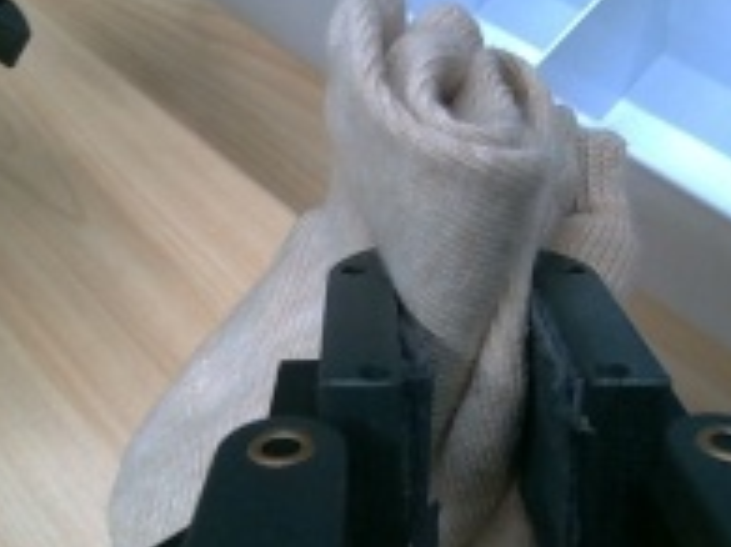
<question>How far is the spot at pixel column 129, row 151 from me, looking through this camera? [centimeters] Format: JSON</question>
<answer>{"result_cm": 29.7}</answer>
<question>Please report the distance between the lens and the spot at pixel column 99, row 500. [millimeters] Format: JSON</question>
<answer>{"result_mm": 244}</answer>
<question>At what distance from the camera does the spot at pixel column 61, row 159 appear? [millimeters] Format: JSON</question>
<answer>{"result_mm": 303}</answer>
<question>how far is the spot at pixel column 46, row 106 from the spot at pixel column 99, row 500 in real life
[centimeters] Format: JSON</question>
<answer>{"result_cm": 15.6}</answer>
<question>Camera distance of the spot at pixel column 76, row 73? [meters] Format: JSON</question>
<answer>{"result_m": 0.320}</answer>
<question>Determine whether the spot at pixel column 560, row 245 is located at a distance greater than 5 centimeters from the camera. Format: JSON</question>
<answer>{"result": true}</answer>
